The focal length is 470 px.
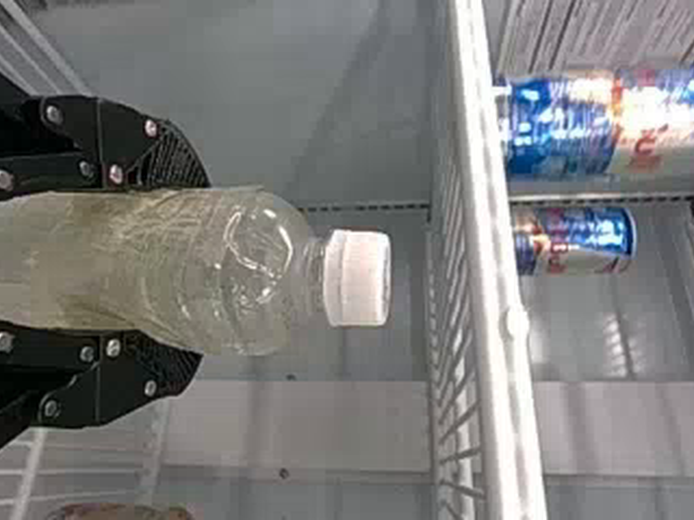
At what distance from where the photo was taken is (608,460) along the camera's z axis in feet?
1.372

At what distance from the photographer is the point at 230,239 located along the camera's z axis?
13.8 cm

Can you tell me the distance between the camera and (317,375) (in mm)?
504

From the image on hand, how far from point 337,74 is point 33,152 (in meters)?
0.271

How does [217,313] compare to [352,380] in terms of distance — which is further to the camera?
[352,380]

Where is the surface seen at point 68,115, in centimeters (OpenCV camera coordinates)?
(-7.1, -3.7, 12.2)

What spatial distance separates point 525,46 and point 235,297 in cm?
29.4

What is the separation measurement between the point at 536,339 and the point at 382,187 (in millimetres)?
228

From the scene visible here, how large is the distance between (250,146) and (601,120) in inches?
12.48

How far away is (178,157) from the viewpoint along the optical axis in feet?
0.533

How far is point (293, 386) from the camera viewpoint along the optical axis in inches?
19.06

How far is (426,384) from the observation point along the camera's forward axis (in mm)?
466

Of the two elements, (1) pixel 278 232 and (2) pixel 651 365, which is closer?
(1) pixel 278 232

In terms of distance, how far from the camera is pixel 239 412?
481 millimetres

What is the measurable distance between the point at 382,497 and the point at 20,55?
0.465 meters

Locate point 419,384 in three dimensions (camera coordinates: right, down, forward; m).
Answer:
(0.072, 0.124, 0.467)

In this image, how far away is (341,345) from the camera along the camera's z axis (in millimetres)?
514

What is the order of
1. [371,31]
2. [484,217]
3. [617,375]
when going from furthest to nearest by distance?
[617,375] > [371,31] > [484,217]

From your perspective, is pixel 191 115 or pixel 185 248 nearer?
pixel 185 248

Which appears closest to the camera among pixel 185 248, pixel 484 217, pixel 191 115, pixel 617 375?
pixel 185 248

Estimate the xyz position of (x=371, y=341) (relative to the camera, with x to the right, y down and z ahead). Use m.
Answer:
(0.027, 0.088, 0.512)

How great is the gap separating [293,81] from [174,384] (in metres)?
0.272

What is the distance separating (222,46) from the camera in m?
0.338
